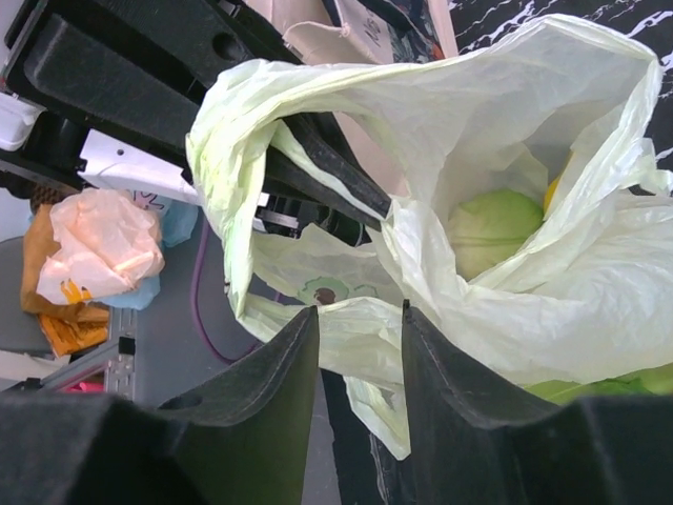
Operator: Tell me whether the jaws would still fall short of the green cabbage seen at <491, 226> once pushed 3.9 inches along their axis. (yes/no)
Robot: yes
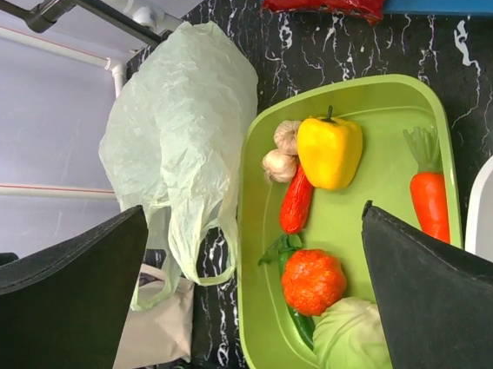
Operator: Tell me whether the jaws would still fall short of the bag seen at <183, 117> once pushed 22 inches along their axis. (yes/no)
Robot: no
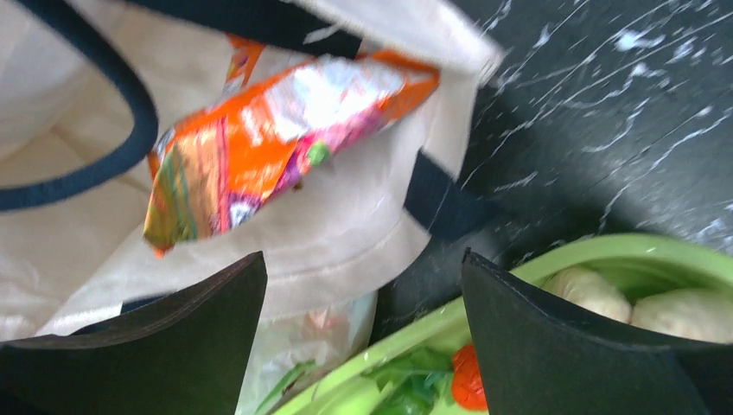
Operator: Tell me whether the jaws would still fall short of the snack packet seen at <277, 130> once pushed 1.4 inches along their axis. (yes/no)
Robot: yes
